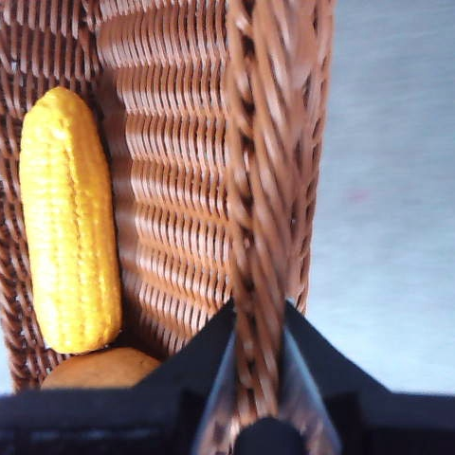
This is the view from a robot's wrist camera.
Whats the length of the long bright-yellow corn cob -> It comes to about 13cm.
How far apart, point to point, are the brown oval potato @ (102,368) and the long bright-yellow corn cob @ (69,218)? -> Roughly 8cm in a straight line.
